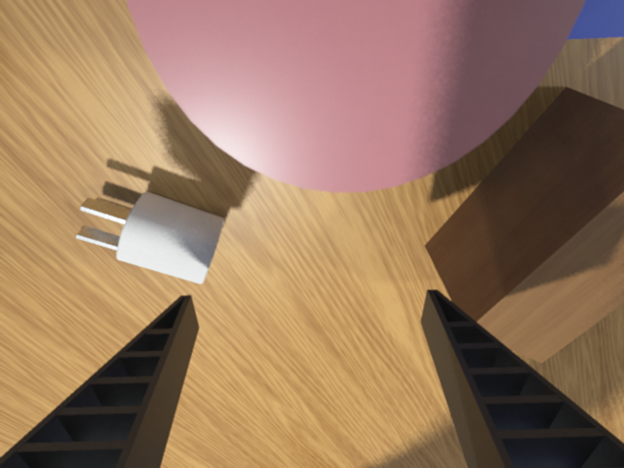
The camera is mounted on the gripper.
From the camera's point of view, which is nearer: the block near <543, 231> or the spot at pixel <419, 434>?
The block near <543, 231>

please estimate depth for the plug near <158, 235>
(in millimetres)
About 133 millimeters

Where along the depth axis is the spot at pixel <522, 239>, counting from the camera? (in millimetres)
About 126 millimeters

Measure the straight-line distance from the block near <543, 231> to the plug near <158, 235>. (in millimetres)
About 127 millimeters

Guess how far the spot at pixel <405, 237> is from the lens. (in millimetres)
About 170 millimeters

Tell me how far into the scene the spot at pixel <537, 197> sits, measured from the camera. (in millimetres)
About 127 millimeters

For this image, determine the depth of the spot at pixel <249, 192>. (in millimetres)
About 154 millimeters

